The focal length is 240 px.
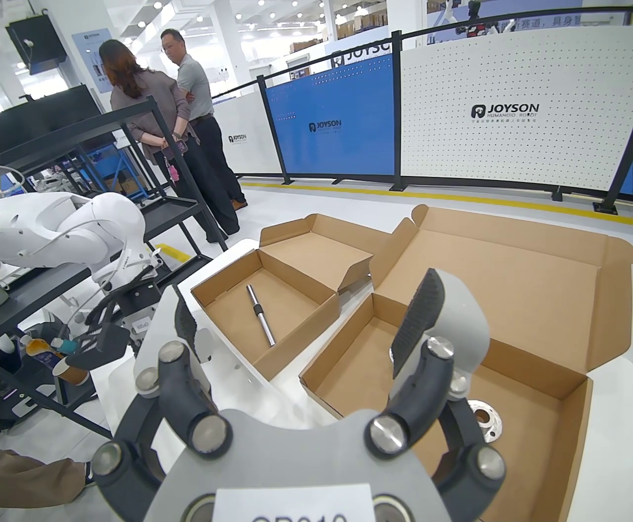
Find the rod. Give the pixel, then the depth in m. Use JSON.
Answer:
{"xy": [261, 314], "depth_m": 0.536}

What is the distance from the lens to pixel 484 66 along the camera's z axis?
1.37 m

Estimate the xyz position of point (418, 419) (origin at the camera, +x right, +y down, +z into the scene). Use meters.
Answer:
(0.030, 0.043, 0.062)

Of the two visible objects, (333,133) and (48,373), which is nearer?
(48,373)

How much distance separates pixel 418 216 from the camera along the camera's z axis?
1.742 feet

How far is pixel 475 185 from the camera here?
1.75 m

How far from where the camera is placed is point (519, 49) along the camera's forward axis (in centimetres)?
123.2

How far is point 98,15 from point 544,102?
4135 millimetres

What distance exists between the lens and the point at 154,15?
294.5 cm

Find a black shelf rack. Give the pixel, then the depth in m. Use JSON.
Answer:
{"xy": [170, 214], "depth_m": 0.764}

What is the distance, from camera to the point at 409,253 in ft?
1.61

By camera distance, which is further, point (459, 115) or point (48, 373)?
point (459, 115)

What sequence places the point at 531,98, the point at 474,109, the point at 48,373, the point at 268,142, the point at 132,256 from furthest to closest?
the point at 268,142, the point at 474,109, the point at 531,98, the point at 48,373, the point at 132,256

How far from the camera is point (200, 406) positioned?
0.07 meters

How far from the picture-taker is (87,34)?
2.24 meters

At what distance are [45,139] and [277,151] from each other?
2376mm

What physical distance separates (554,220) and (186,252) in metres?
2.49

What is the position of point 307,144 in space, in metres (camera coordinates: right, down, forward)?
(0.008, -1.166, 2.448)

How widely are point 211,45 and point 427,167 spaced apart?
11.888 feet
